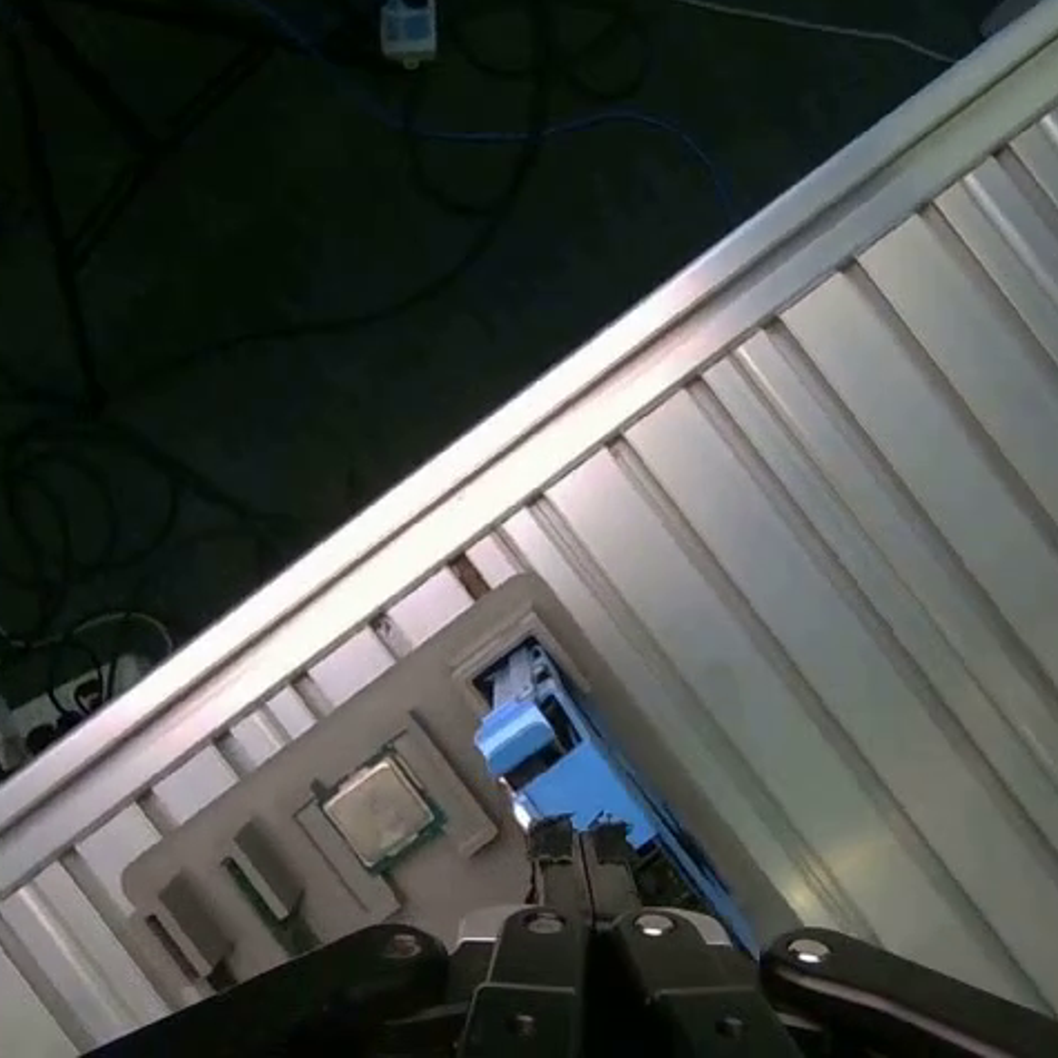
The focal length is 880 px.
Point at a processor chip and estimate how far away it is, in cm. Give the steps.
Pixel: (375, 811)
Edge pixels: (352, 775), (405, 847)
Size in pixels = √((405 - 352)² + (847 - 775)²) = 89 px
Actual size ≈ 3.4 cm
Distance = focal length × actual size / size in pixels = 880 × 3.4 / 89 = 33.6 cm
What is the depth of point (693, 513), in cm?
35.3
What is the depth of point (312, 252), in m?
1.164
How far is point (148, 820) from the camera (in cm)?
35.2
